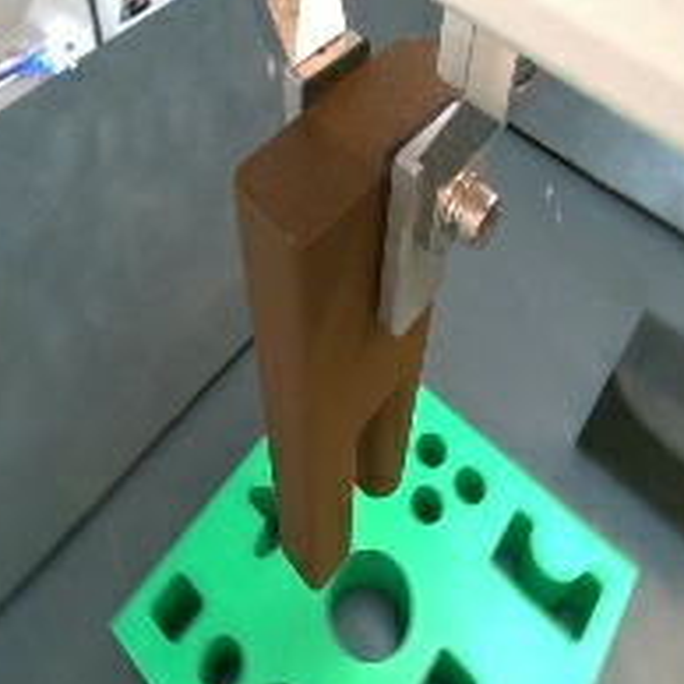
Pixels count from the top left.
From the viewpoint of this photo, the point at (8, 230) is 37.5 cm away.
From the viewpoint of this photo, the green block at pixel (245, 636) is 32.5 cm away.
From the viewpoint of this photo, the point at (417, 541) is 35.4 cm away.
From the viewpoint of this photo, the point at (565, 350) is 49.2 cm away.
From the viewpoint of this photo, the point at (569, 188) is 59.6 cm away.
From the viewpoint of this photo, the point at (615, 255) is 54.8 cm away.
